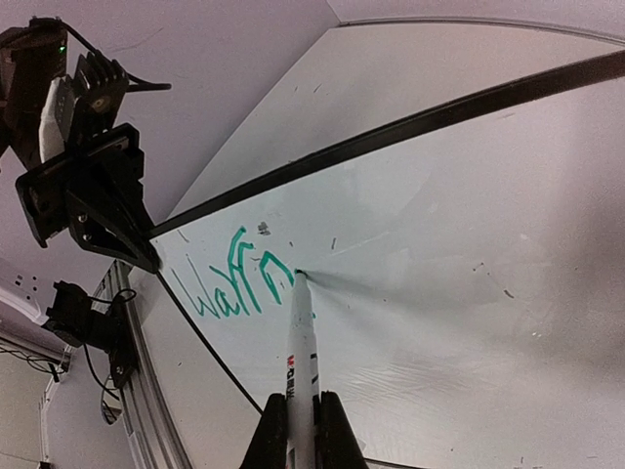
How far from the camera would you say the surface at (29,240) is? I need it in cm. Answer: Roughly 53.3 centimetres.
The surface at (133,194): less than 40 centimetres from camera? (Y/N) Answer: Y.
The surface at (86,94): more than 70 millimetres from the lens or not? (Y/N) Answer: Y.
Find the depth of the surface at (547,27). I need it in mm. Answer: Roughly 322 millimetres.
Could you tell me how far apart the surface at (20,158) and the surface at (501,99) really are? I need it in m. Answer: Roughly 0.311 metres.
